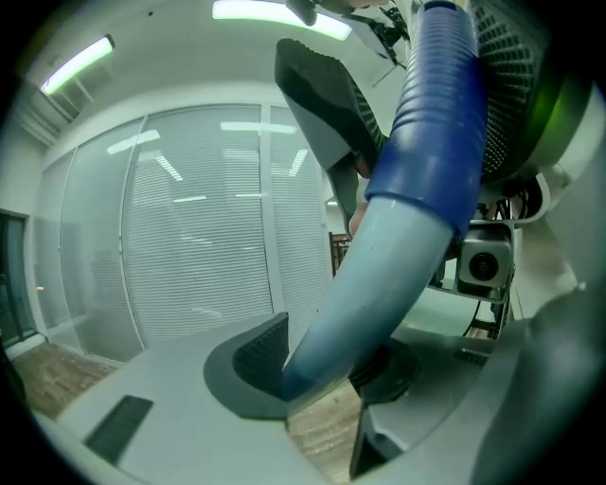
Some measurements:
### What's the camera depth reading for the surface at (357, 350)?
Roughly 6.5 cm

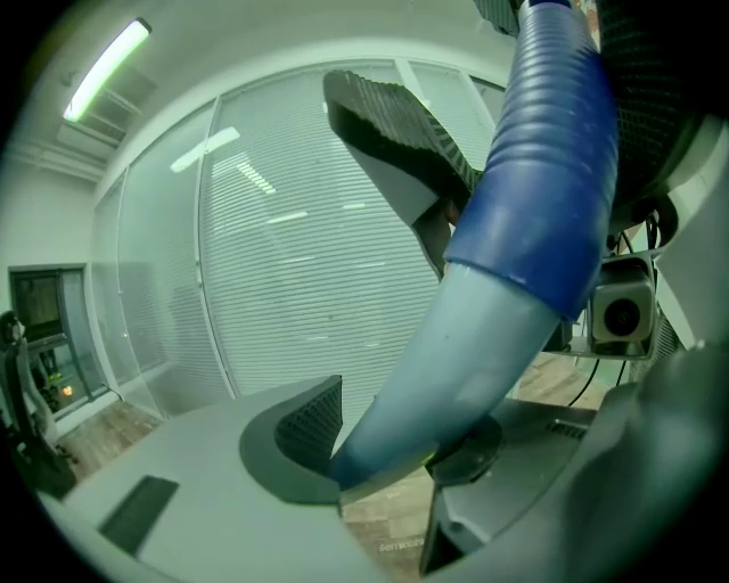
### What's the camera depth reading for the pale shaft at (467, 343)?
Roughly 5.5 cm

